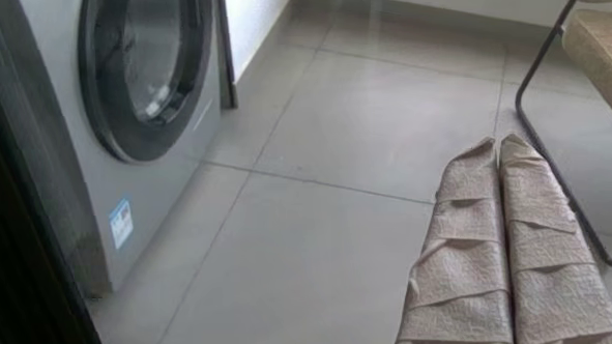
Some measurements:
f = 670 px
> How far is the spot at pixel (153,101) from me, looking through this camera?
Estimated at 141.6 cm.
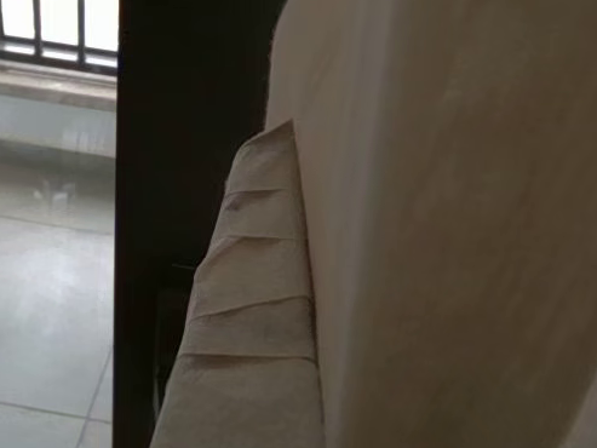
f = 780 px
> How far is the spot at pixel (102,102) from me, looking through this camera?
Estimated at 209.6 cm.
